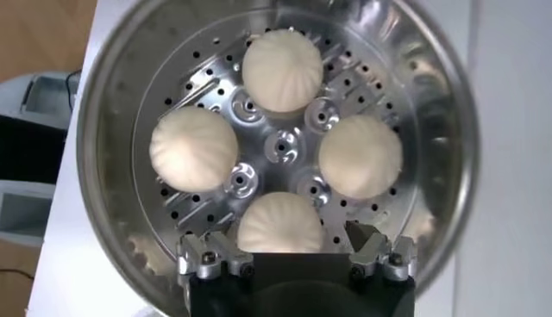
Am I right that pixel (436, 240) is closer to the camera than pixel (11, 202), or not? Yes
When you look at this photo, can you tell me which of the two, pixel (485, 300) or pixel (326, 61), is positioned farther away from the camera that took it? Pixel (485, 300)
Which is farther away in this picture, pixel (40, 47) or pixel (161, 52)? Pixel (40, 47)
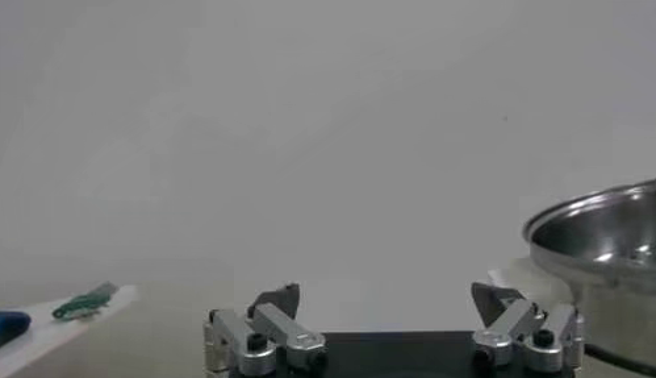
Am I right that pixel (78, 356) is closer to the camera than pixel (623, 224), or not? No
